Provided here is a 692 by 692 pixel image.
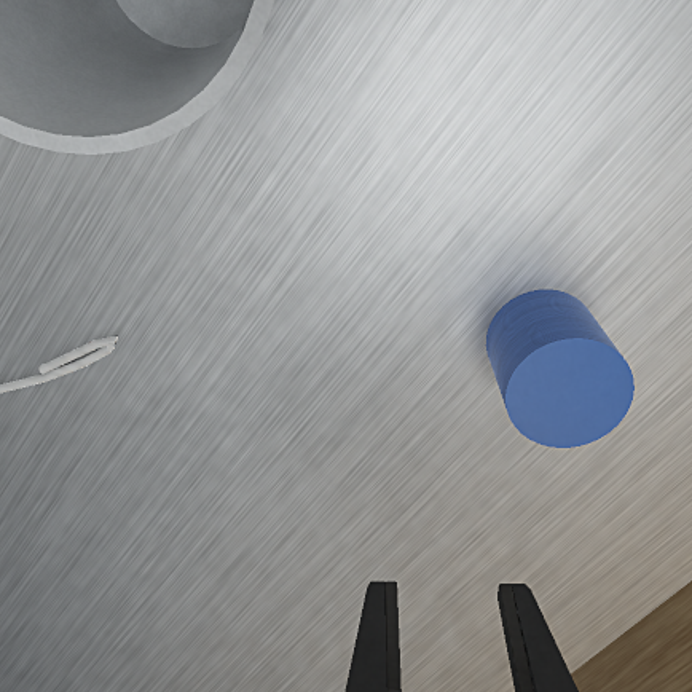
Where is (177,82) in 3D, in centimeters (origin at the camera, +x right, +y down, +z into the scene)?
(-3.7, -5.7, 14.8)

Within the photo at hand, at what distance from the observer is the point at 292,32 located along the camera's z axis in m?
0.188

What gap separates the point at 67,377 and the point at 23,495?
0.057 meters

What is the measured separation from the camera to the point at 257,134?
0.200m

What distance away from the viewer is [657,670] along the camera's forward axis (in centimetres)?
44.2

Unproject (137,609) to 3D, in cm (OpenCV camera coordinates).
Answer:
(-8.5, 10.8, 28.6)

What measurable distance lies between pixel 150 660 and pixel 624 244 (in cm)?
25.2

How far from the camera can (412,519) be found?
0.856ft

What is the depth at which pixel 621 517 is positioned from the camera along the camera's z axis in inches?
10.14

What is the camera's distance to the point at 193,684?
305 mm

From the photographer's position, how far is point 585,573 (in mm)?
270

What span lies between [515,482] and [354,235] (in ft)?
0.359

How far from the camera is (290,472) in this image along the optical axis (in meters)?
0.253

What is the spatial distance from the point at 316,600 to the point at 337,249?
0.485ft
